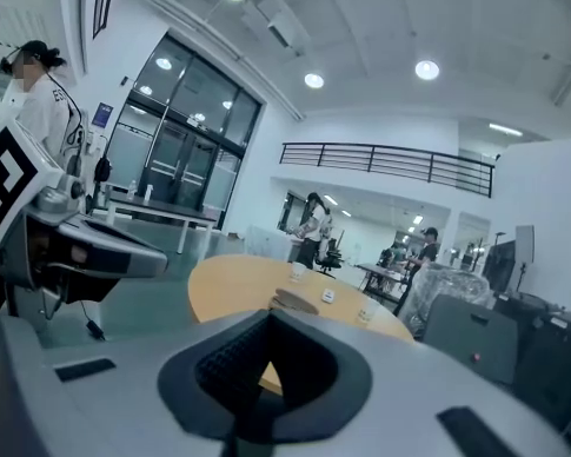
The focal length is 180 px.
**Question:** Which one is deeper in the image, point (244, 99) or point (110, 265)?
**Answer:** Point (244, 99)

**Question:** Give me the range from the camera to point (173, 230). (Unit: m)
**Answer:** 3.64 meters

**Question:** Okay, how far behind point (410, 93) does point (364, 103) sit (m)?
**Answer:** 0.94 meters

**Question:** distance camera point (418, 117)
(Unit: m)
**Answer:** 3.38 meters

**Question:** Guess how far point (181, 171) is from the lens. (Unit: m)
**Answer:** 3.93 meters

